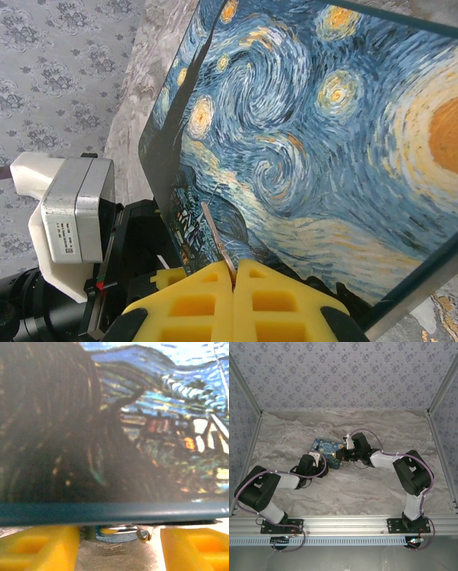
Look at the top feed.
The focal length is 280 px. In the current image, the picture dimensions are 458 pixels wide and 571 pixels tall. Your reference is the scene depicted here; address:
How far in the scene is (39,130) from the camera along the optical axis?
50.9cm

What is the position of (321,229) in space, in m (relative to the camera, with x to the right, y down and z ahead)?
(0.026, 0.016, 0.078)

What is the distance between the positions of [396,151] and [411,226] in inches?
0.69

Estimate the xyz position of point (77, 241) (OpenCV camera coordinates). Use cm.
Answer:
(-7.1, 3.3, 12.9)

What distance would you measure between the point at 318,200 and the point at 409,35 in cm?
4.9

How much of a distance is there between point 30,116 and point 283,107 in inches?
21.74

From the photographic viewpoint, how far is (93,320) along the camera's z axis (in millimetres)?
142

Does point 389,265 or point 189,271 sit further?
point 189,271

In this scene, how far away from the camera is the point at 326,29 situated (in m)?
0.09

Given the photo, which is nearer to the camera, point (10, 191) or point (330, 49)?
point (330, 49)

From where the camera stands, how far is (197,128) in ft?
0.45

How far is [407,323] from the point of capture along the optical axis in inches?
4.90

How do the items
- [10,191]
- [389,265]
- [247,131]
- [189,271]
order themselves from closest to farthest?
[389,265] → [247,131] → [189,271] → [10,191]

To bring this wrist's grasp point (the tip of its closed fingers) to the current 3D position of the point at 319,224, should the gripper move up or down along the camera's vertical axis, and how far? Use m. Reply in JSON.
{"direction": "up", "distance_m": 0.020}

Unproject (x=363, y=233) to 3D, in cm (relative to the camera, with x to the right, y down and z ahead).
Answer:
(3.3, 1.6, 6.9)

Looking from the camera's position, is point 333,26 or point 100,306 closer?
point 333,26

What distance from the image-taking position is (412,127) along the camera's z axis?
63mm

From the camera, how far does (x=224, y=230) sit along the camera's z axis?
0.11 meters

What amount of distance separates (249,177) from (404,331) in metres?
0.10

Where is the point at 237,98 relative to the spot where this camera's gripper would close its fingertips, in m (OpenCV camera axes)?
(0.002, -0.066, 0.021)

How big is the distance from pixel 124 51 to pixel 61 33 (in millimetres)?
107

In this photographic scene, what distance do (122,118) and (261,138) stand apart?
425 mm

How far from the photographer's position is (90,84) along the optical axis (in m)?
0.53

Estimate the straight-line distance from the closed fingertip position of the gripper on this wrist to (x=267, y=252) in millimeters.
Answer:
14

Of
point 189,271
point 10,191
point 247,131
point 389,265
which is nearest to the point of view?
point 389,265

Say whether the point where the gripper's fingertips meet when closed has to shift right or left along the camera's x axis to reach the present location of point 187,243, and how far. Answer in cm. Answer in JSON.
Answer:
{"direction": "left", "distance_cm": 2.2}

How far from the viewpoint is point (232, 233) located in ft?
0.35
